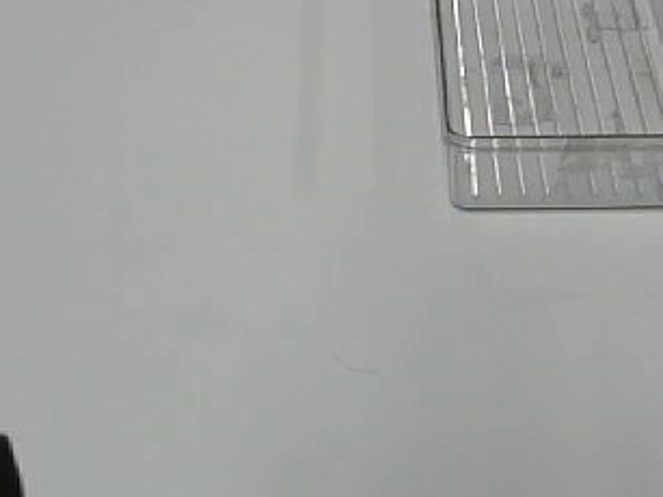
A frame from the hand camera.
Along the camera's viewing axis, pixel (238, 111) is 51cm out.
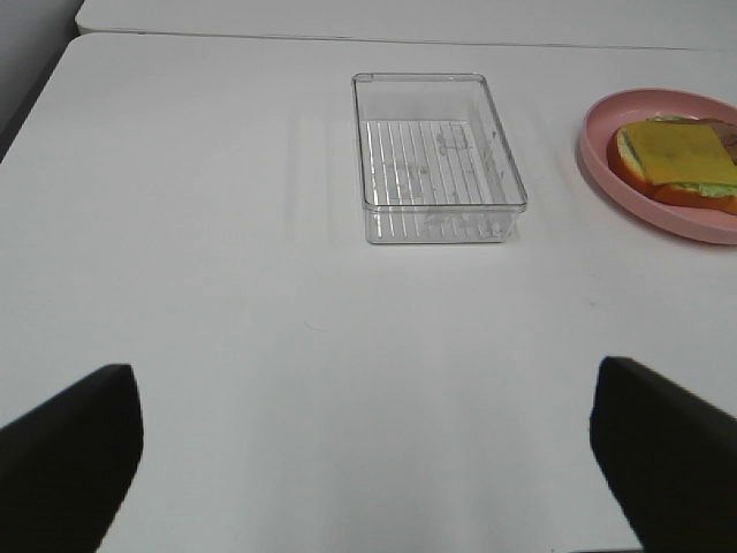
Along the camera's viewing axis, pixel (515, 479) is 35cm out.
